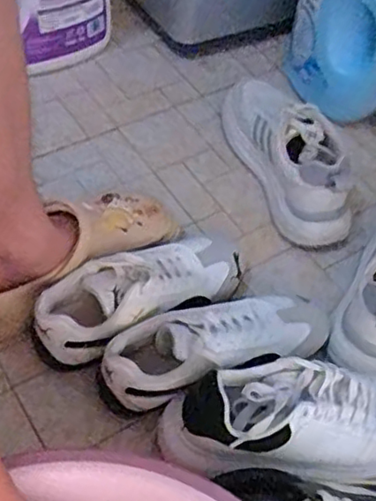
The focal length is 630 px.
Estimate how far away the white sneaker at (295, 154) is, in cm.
81.5
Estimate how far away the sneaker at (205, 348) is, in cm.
65.8
